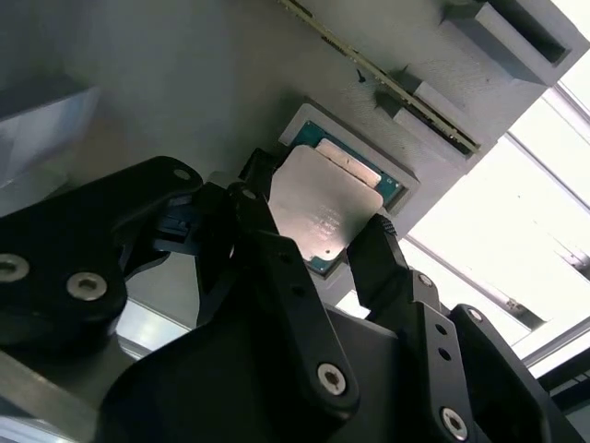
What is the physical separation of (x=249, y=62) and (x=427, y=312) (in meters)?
0.10

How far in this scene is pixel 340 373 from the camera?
2.59 inches

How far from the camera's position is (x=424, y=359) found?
8.0cm

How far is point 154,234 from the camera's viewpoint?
3.98 inches

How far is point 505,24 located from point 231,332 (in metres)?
0.12

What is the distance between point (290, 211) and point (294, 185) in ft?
0.04

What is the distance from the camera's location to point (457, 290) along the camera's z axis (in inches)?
7.60

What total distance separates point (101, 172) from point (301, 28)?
10.2 cm

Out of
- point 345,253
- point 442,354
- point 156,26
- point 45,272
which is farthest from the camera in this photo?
point 345,253

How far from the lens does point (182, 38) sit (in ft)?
0.43

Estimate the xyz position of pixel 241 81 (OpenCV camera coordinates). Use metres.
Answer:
(-0.020, -0.052, 0.138)

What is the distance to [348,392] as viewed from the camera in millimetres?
62

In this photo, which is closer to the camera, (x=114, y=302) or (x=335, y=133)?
(x=114, y=302)

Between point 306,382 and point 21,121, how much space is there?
0.361 ft

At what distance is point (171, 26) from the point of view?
0.13 m

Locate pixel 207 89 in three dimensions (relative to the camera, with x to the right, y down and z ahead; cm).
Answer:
(-3.3, -5.0, 13.9)

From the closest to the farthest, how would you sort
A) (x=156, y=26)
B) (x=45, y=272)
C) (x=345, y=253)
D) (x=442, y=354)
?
(x=45, y=272) < (x=442, y=354) < (x=156, y=26) < (x=345, y=253)

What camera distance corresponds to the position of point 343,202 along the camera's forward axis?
0.479 feet

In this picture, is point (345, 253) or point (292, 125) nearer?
point (292, 125)

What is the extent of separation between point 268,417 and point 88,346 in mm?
33

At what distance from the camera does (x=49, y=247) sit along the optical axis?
0.218 feet

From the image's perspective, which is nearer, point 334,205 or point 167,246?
point 167,246

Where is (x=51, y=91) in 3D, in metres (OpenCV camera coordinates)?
(-0.084, -0.044, 0.125)
